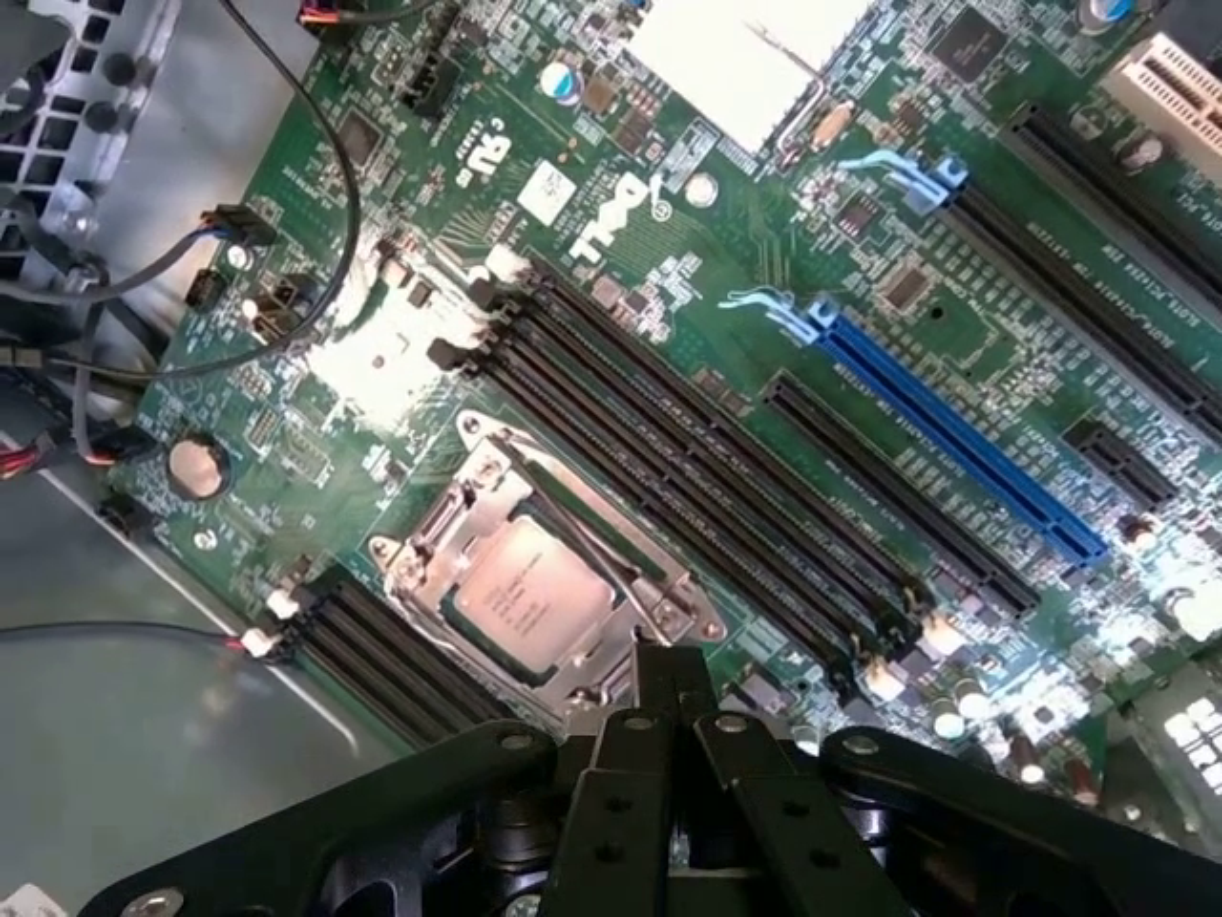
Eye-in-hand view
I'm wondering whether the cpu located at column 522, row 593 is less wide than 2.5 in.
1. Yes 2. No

1

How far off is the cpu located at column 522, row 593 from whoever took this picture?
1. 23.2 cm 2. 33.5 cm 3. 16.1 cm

1

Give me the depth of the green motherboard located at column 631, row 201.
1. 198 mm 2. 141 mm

1

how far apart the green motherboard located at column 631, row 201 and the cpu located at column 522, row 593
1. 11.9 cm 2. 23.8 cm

1

